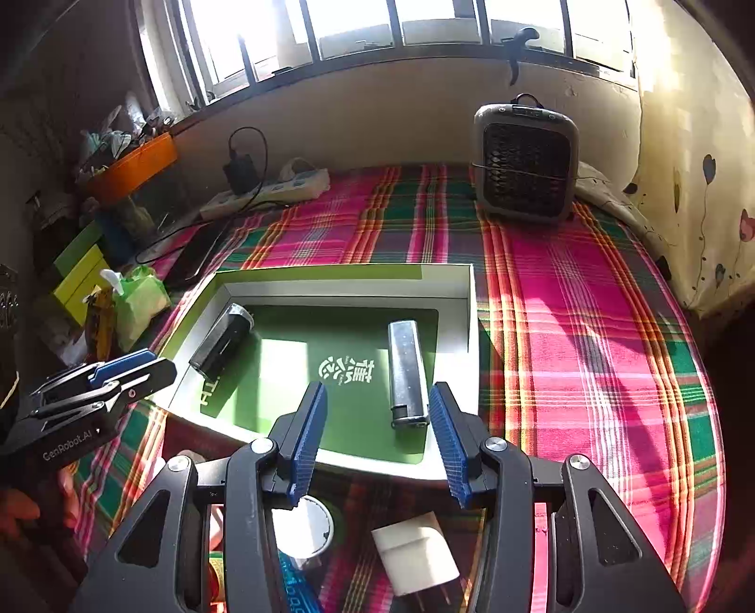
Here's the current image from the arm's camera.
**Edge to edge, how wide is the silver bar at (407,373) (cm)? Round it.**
About 2 centimetres.

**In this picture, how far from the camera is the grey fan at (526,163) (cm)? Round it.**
About 24 centimetres.

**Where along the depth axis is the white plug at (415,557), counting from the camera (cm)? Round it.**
About 10 centimetres.

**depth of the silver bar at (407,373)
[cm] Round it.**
About 18 centimetres.

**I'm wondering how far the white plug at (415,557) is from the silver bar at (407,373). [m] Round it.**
About 0.11 metres.

